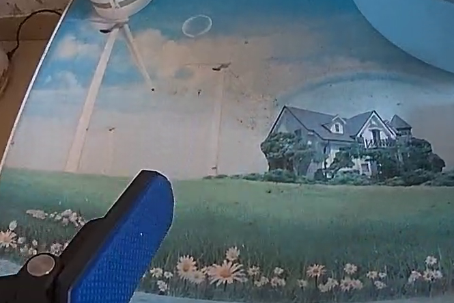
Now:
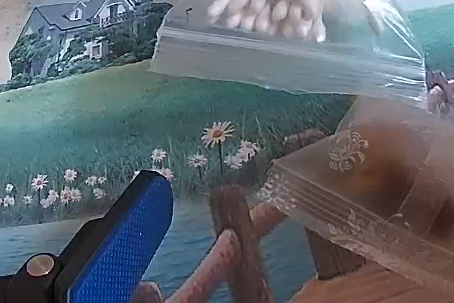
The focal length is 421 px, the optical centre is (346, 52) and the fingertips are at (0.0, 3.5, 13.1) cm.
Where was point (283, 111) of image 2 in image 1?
out of view
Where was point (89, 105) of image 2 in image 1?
[365, 214]
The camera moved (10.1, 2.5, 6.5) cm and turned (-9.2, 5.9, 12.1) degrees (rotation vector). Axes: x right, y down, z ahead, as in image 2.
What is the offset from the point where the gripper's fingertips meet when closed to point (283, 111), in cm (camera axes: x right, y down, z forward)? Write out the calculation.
Same point in image 1: out of view, so can't triangulate
Estimated depth ≈ 13.8 cm
Right of the camera = (x - centre x) * depth / focal length = (283 - 346) * 13.8 / 421 = -2.1 cm
Down from the camera = (y - centre y) * depth / focal length = (111 - 52) * 13.8 / 421 = 1.9 cm
From the fingertips = (right, down, depth) - fingertips = (-2.1, 1.9, 13.8) - (0.0, 3.5, 13.1) = (-2.1, -1.6, 0.7) cm
Between the fingers? maybe
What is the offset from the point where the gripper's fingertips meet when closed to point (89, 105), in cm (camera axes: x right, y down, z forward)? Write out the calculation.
Same point in image 1: (365, 214)
Lens distortion: too large to triangulate
Estimated depth ≈ 13.9 cm
Right of the camera ≈ -9.9 cm
Down from the camera ≈ 2.0 cm
From the fingertips = (right, down, depth) - fingertips = (-9.9, 2.0, 13.9) - (0.0, 3.5, 13.1) = (-9.9, -1.5, 0.8) cm
Between the fingers? no
